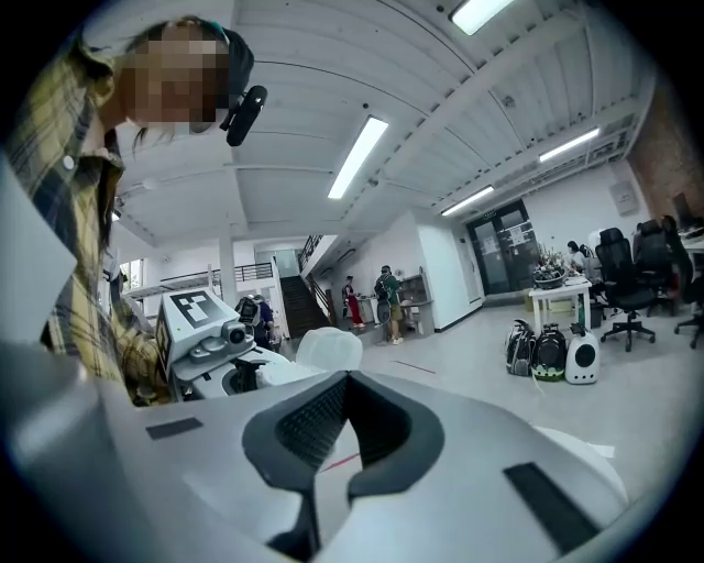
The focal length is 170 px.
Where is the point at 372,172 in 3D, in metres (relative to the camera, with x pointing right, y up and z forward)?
(0.311, 1.733, 2.197)

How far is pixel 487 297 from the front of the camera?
4088mm

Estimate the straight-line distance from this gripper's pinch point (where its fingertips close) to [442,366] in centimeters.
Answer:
227.0

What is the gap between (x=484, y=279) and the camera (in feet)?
13.520

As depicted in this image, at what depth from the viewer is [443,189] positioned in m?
2.916

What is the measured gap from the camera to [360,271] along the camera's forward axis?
508.3 centimetres

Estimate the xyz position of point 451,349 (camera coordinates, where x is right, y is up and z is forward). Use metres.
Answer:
(1.520, -0.934, 2.236)

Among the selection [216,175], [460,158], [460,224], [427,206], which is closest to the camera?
[216,175]

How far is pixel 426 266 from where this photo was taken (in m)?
3.264

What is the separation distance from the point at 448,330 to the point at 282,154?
4052 mm

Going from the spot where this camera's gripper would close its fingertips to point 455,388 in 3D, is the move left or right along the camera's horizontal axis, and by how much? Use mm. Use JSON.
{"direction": "right", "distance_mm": 1022}

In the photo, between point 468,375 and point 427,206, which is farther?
point 427,206

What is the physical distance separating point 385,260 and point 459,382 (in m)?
3.317

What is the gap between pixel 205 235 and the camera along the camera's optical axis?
93.84 inches

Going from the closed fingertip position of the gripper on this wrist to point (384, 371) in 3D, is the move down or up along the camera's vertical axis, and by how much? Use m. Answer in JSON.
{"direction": "down", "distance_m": 1.103}

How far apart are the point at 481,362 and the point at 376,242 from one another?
3.645 metres

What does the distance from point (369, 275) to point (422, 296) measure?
183.6cm

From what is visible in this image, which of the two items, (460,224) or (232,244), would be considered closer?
(232,244)

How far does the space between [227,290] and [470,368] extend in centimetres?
371.7

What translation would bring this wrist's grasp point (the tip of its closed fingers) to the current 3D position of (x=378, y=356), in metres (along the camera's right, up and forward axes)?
(0.476, -1.132, 2.614)

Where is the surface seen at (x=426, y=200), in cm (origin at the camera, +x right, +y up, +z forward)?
(165.2, 192.8, 326.8)

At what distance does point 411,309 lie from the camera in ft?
11.450

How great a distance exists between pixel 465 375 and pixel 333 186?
263.5 centimetres

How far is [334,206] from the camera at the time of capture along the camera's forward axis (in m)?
2.960

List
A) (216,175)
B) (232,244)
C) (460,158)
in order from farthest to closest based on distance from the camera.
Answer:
1. (232,244)
2. (460,158)
3. (216,175)

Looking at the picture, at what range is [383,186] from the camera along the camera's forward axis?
91.30 inches
